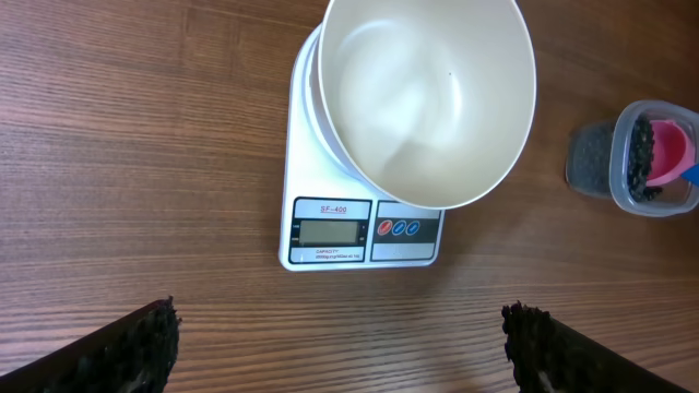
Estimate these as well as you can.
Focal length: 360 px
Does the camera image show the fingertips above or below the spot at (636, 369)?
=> above
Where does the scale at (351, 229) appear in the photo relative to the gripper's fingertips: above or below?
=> above
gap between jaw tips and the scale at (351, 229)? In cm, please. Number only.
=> 20.2
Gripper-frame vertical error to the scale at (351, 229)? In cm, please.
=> down by 8.3
